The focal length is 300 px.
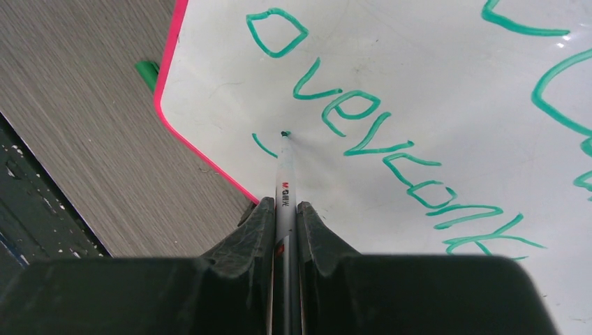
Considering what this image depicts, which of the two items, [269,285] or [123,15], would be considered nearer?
[269,285]

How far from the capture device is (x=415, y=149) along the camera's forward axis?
5.93 inches

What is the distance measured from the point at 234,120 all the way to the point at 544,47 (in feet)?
0.513

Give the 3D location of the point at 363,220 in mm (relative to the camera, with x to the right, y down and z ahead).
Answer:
(49, 33, 206)

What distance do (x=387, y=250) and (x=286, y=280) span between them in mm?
132

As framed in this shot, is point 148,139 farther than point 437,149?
Yes

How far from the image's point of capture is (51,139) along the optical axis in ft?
0.833

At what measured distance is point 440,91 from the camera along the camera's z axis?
4.99 inches

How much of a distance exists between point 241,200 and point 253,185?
1.82 inches

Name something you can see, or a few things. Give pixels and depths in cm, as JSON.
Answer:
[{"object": "marker", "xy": [285, 167], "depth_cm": 16.2}, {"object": "green cap", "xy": [147, 72], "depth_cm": 24.5}]

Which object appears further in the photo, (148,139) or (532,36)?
(148,139)

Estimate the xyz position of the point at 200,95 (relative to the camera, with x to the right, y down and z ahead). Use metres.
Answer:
(-0.060, -0.049, 0.196)

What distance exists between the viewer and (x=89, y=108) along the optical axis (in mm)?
252

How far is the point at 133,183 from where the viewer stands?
267 mm

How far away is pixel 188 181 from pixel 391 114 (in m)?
0.192

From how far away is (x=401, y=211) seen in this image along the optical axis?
0.183 metres

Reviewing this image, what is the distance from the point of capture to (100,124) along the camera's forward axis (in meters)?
0.255

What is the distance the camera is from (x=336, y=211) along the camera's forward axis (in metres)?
0.212
